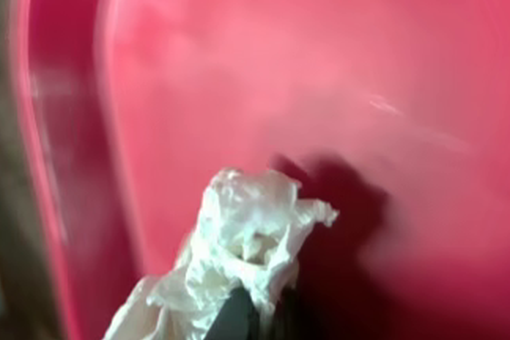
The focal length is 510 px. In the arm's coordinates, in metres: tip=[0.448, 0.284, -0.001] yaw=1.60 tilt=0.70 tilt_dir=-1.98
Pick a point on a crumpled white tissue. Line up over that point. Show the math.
Crumpled white tissue: at (235, 257)
Spot straight below the gripper: (286, 296)
Gap right in the image ~ 0.002 m
Gap up in the image ~ 0.015 m
Image right, in the arm's axes = (cos(yaw), sin(yaw)) = (cos(1.60), sin(1.60)) = (-0.029, 1.000)
Image up, in the arm's axes = (-sin(yaw), cos(yaw)) = (-1.000, -0.029)
Move = gap right * image right + gap up * image up = 0.002 * (-0.029, 1.000) + 0.015 * (-1.000, -0.029) = (-0.015, 0.002) m
Goal = tip + move = (0.448, 0.284) + (-0.015, 0.002) = (0.433, 0.286) m
Distance to move = sqrt((-0.015)**2 + 0.002**2) = 0.015 m
Lined up before the move (within 0.02 m)? 0.015 < 0.02, so yes
